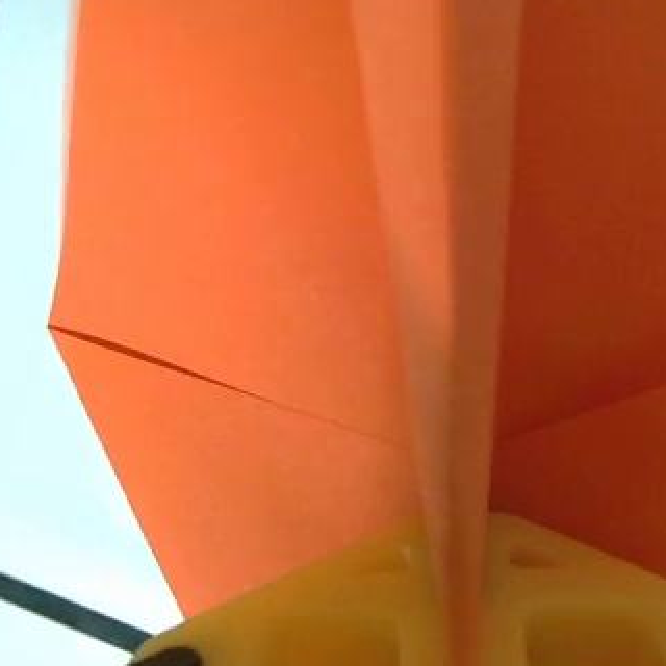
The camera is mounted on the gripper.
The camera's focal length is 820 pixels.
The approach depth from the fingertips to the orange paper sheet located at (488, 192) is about 15 millimetres.
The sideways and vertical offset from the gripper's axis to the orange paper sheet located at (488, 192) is 3 millimetres to the right and 39 millimetres up.
